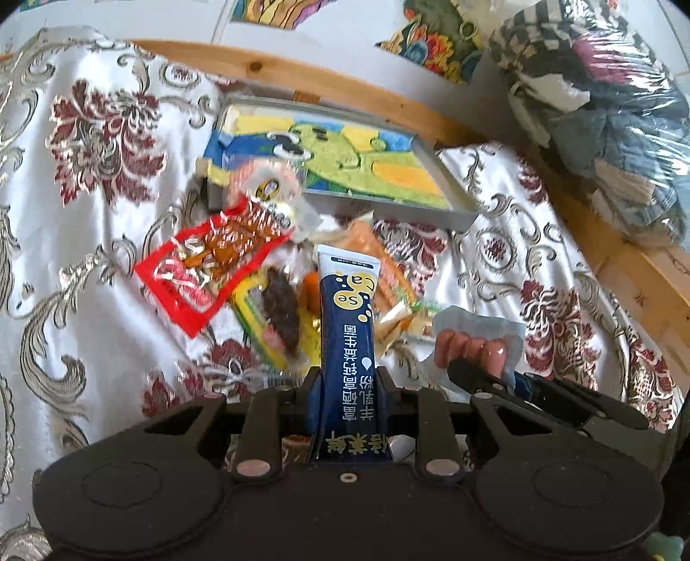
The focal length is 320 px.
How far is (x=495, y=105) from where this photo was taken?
2.068 feet

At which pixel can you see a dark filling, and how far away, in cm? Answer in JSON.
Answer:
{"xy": [276, 315], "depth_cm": 25.2}

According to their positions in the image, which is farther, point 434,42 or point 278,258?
point 434,42

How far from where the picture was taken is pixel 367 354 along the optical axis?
0.477 feet

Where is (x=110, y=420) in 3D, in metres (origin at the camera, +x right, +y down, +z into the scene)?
(-0.142, 0.073, 0.143)

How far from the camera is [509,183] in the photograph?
482 millimetres

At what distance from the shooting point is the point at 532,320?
36.2 centimetres

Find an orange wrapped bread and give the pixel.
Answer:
(384,268)

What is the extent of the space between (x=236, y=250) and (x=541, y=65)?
0.530 m

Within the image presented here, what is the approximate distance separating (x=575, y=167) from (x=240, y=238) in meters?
0.559

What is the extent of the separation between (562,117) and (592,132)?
61 millimetres

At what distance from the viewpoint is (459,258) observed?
1.322 feet

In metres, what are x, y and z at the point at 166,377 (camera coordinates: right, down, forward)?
(-0.113, 0.049, 0.173)

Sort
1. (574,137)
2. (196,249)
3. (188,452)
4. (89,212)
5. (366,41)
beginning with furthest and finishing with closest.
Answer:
(366,41), (574,137), (196,249), (89,212), (188,452)

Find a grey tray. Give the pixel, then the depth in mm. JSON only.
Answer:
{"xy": [453, 216], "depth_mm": 406}

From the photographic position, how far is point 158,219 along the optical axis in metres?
0.255

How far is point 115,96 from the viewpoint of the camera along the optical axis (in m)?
0.229

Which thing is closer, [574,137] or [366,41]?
[574,137]

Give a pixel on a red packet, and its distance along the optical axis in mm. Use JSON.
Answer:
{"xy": [207, 268], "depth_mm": 258}

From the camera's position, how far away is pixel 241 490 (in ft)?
0.171

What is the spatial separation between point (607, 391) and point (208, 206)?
502 millimetres

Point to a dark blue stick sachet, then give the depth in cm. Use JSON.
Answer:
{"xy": [348, 328], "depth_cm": 15.1}
